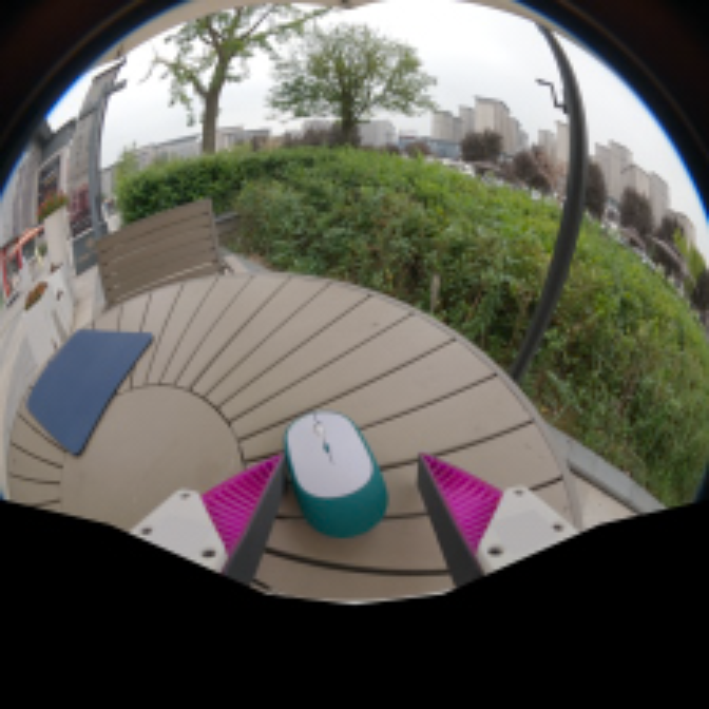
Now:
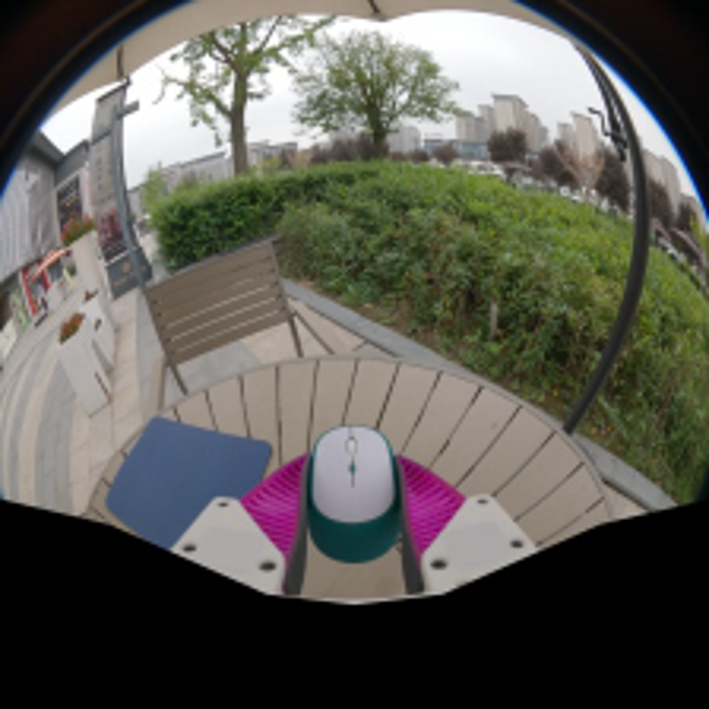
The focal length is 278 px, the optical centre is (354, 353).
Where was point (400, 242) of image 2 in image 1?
[348, 218]
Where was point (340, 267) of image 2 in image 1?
[287, 241]
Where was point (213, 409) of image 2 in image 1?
[122, 318]
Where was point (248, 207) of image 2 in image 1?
[208, 184]
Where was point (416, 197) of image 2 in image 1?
[369, 178]
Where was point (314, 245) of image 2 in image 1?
[266, 220]
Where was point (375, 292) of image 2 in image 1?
[320, 267]
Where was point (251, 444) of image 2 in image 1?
[139, 336]
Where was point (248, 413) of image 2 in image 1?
[147, 316]
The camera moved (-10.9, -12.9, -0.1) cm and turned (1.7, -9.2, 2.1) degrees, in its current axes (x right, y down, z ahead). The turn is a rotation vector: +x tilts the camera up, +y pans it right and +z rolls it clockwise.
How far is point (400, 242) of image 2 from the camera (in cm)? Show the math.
In image 1: (348, 218)
Lens distortion: too large to triangulate
Depth: about 187.9 cm
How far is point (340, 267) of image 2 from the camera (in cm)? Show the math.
In image 1: (287, 241)
Lens distortion: too large to triangulate
Depth: about 215.3 cm
